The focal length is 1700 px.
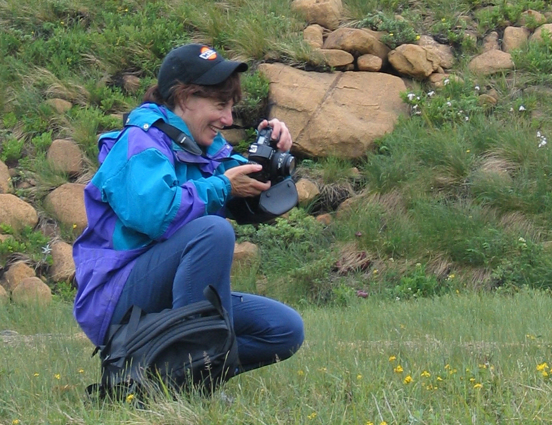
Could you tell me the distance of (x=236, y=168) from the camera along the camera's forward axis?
7480 millimetres

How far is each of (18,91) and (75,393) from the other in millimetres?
12649

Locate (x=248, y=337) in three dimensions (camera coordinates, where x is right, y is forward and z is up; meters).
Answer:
(-0.12, 7.66, -0.56)

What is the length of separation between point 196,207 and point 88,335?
76 cm

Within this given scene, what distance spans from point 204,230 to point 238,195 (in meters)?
0.83

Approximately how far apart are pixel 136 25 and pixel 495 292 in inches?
327

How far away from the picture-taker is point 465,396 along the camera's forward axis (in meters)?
6.48

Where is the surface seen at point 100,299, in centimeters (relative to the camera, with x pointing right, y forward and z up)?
(-72, 698, -36)

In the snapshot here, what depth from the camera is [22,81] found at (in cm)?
1989

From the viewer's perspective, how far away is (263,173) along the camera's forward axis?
790 centimetres

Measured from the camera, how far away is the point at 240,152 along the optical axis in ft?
60.1

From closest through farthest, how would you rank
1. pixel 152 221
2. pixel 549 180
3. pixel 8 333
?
pixel 152 221, pixel 8 333, pixel 549 180

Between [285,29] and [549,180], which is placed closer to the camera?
[549,180]

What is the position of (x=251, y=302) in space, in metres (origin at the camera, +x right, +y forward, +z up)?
(-0.11, 7.70, -0.41)

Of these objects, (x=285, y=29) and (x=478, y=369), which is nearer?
(x=478, y=369)

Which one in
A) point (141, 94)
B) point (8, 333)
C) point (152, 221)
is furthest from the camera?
point (141, 94)

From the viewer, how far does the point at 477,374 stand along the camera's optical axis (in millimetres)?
7043

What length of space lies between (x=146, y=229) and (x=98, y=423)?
3.00 ft

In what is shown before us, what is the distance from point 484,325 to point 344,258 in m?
5.85

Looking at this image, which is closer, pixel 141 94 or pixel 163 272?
pixel 163 272

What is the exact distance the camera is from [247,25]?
20156 millimetres

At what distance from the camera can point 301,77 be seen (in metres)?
19.1

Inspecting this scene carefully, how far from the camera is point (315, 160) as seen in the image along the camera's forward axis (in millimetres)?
18406
